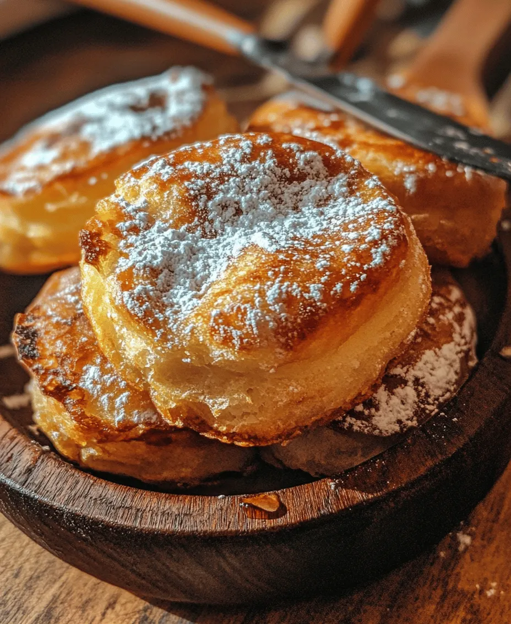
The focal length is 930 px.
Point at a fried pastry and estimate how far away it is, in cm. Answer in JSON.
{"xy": [252, 283], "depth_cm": 20.5}
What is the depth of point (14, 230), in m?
0.293
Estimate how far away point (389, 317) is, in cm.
21.0
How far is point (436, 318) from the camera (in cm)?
23.8
